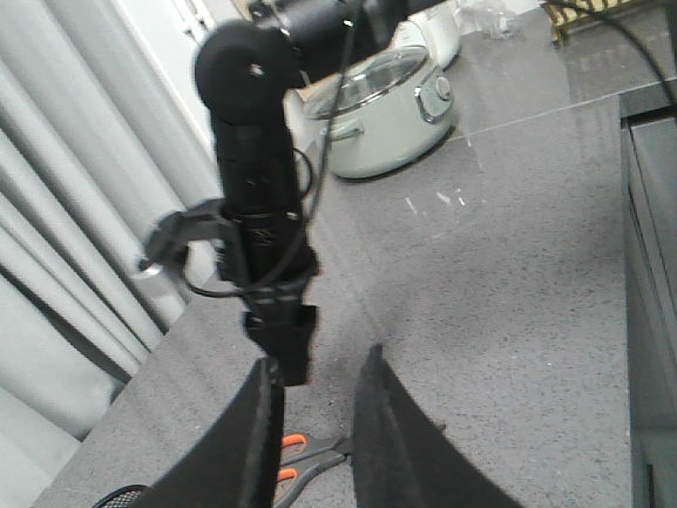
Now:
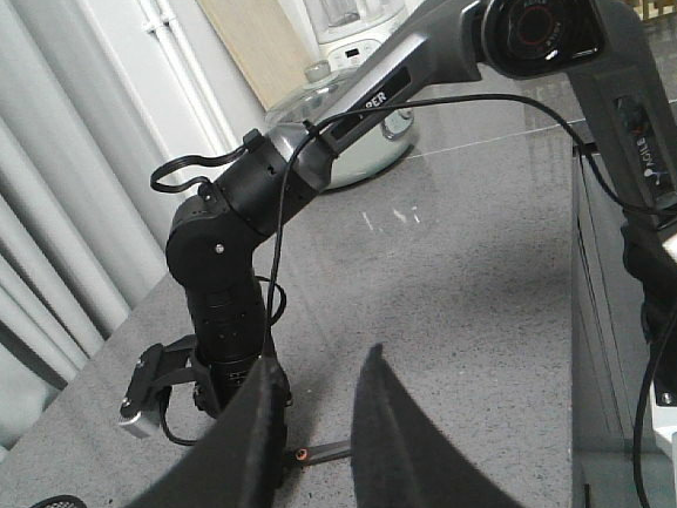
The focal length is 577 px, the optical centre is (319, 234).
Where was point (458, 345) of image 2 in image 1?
[509, 329]
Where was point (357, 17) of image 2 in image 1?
out of view
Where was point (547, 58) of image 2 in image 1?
moved
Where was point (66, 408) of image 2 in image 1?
[131, 401]
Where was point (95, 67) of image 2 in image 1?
[138, 71]
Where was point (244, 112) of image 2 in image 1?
hidden
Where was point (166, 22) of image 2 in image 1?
[201, 21]
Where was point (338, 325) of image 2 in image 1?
[387, 313]
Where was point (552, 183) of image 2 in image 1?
[601, 158]
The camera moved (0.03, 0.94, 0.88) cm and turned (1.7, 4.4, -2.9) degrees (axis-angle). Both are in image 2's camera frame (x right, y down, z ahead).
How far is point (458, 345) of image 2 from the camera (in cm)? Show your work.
In image 1: (509, 329)
Lens distortion: small
Corrected for the turn = (509, 329) rotated by (-1.7, -4.4, 2.9) degrees = (457, 353)
Shift in y = 353 - 345 = 8 px, too small to triangulate
Estimated depth ~ 56.4 cm
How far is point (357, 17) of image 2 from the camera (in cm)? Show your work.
In image 1: out of view, so can't triangulate
Estimated depth ~ 127.0 cm
